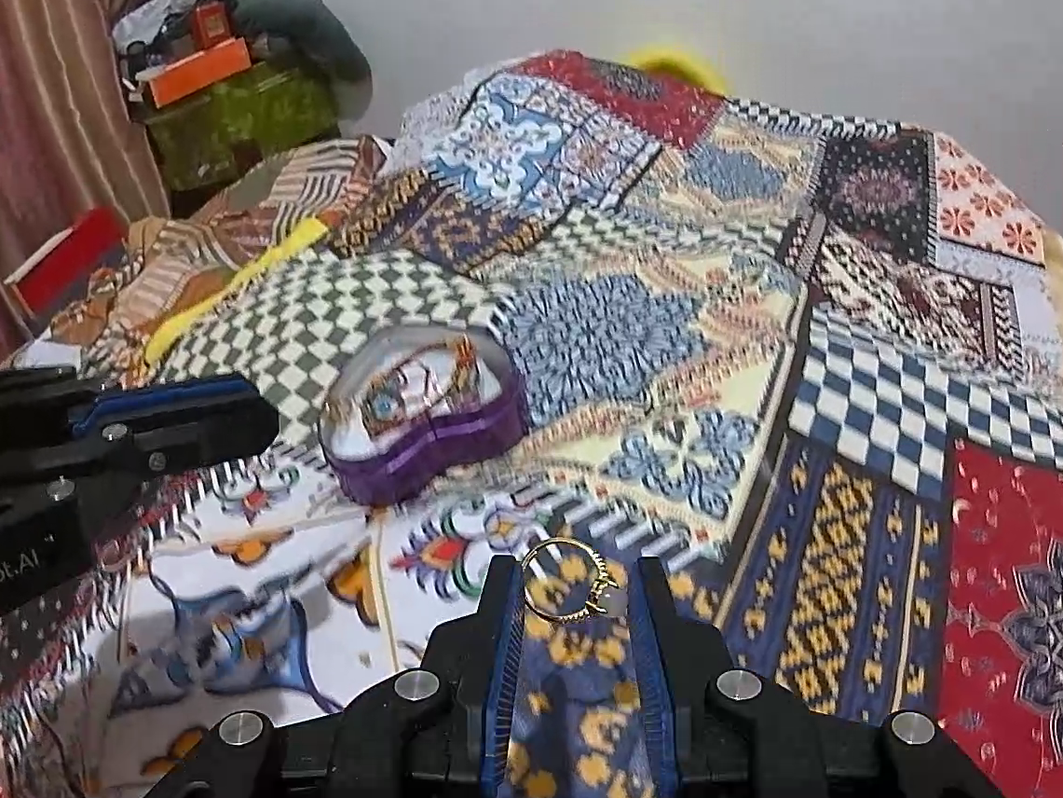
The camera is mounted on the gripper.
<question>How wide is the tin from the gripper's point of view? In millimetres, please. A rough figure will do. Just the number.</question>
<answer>98</answer>
